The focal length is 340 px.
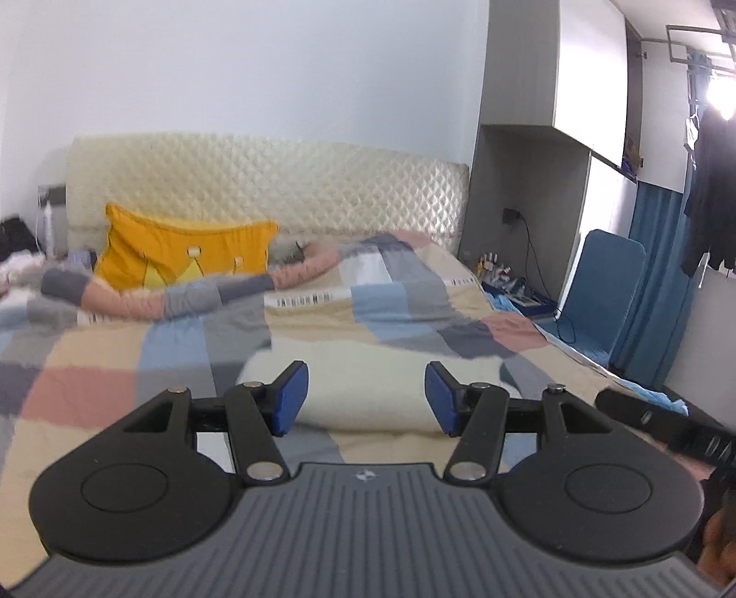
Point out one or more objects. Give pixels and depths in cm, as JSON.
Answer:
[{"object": "blue chair", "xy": [603, 285], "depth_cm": 137.8}, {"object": "folded cream garment", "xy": [368, 381], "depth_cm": 57.4}, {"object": "patchwork quilt", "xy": [152, 354], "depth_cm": 66.4}, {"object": "yellow cushion", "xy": [184, 251], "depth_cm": 105.6}, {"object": "grey cupboard", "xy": [520, 138], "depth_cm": 158.8}, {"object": "quilted cream headboard", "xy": [276, 184], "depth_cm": 128.1}]

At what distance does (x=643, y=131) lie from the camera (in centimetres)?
153.1

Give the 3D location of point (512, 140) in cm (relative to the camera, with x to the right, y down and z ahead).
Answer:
(80.0, -82.0, 165.5)

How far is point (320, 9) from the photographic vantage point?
1149 millimetres

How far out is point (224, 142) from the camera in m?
1.159

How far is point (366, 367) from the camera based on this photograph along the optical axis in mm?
604

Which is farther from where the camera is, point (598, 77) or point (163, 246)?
point (598, 77)

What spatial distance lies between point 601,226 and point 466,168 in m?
0.845

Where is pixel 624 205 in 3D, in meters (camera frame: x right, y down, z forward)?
(1.587, -0.517, 1.642)

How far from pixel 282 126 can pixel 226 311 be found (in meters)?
0.856

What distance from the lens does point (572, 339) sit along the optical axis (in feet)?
4.671

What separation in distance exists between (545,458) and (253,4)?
1.679 meters

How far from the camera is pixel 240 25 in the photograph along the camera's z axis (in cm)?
106.1

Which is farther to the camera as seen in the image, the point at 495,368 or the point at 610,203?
the point at 610,203

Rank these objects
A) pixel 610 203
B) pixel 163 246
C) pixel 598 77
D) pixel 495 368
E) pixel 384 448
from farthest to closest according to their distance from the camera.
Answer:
pixel 610 203, pixel 598 77, pixel 163 246, pixel 495 368, pixel 384 448

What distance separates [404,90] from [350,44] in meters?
0.343

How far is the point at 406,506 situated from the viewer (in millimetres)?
51

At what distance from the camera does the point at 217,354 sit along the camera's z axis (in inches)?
28.03
